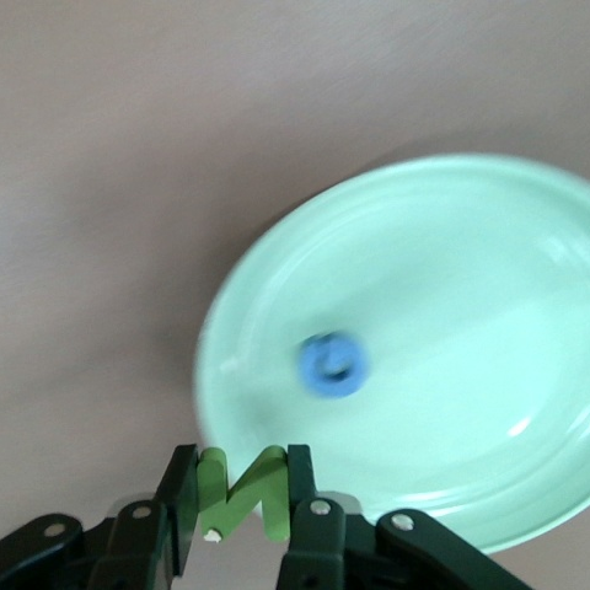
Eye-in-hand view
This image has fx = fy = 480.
Input: Looking at the round blue letter at pixel (332,365), how wide is it? Measure in centimetres. Tell me briefly.
Output: Maybe 3.0 cm.
Input: closer to camera: the pale green plate at pixel (491,405) or the zigzag green letter at pixel (243,494)? Tell me briefly.
Output: The zigzag green letter is nearer.
